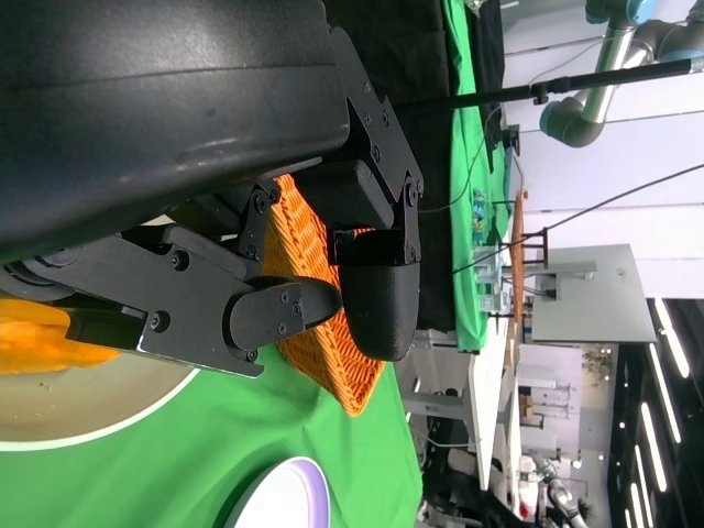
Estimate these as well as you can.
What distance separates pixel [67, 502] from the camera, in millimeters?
It's about 262 mm away.
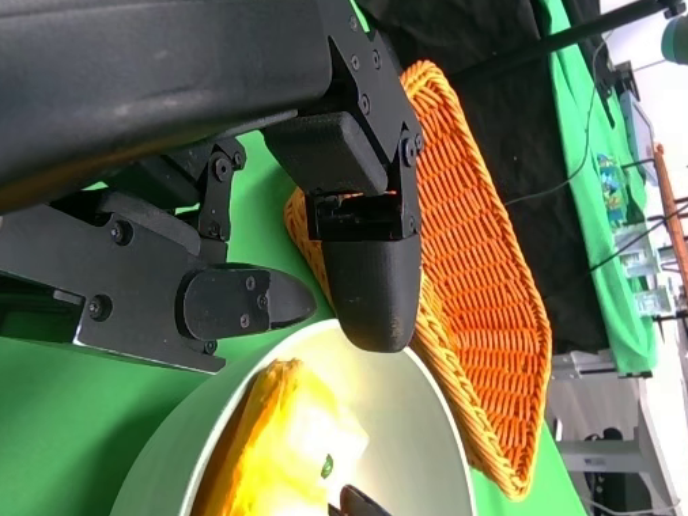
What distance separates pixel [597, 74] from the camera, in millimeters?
It's about 1048 mm away.
